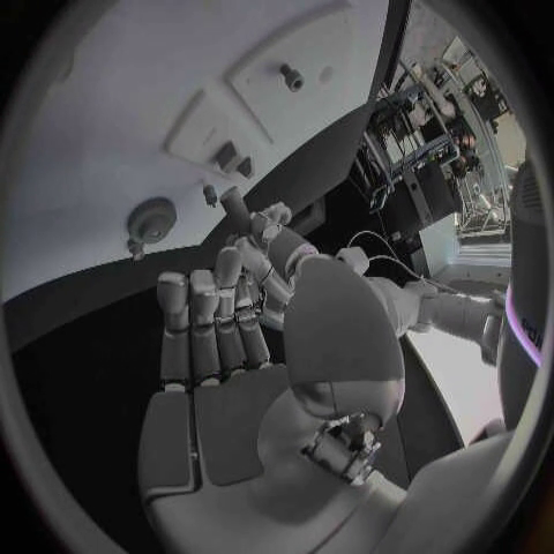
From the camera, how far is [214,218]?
10.48 inches

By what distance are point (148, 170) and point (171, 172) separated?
0.082 ft

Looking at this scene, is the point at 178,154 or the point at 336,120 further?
the point at 336,120

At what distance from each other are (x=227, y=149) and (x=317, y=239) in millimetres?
2847

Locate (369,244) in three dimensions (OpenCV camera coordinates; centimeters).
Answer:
(168.8, -45.8, 236.0)

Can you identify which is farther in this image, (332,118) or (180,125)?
(332,118)

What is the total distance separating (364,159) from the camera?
2.20 m

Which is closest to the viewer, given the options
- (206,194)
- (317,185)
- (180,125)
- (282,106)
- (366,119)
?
(180,125)

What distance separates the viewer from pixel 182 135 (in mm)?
94

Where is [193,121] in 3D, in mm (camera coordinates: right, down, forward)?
(-63, -98, 89)

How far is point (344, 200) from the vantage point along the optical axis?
253.7 centimetres

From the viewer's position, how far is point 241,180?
21.5 cm

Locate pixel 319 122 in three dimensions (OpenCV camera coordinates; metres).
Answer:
(0.066, -0.177, 0.174)

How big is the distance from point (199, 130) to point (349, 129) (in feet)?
0.90

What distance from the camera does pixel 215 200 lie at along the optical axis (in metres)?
0.17

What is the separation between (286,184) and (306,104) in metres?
0.19

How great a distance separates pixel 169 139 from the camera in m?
0.09

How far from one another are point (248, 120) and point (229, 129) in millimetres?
21

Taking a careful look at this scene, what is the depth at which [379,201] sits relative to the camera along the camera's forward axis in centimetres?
91.1

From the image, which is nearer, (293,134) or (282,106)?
(282,106)

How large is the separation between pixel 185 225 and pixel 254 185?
129mm

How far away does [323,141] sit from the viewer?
22.9 centimetres

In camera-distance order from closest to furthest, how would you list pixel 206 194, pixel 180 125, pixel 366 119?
pixel 180 125 → pixel 206 194 → pixel 366 119
